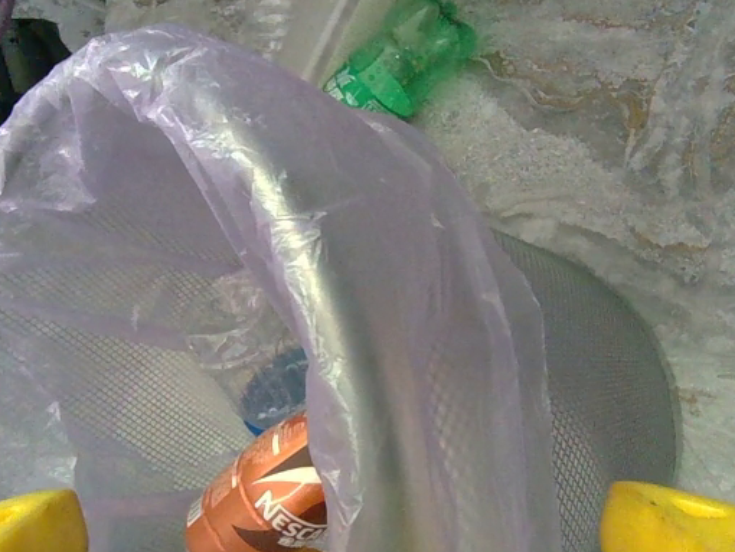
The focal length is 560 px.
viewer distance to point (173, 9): 0.69 metres.
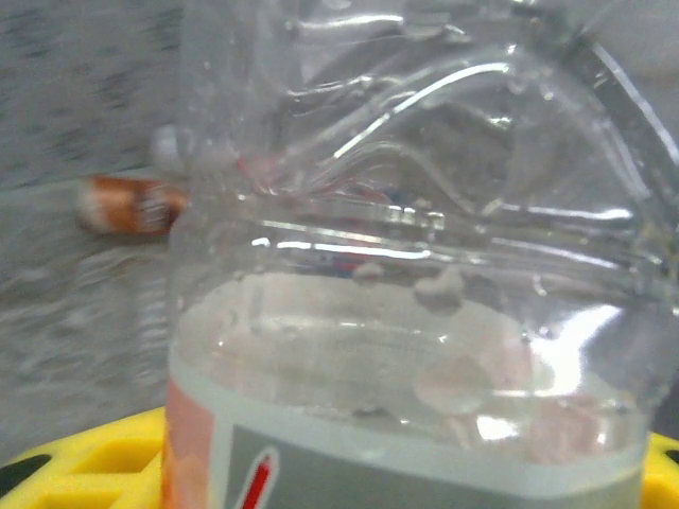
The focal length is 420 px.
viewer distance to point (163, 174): 0.50 metres.
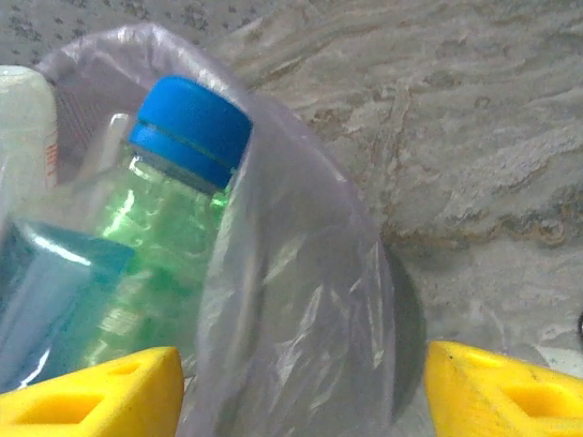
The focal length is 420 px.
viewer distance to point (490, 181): 0.37 metres.
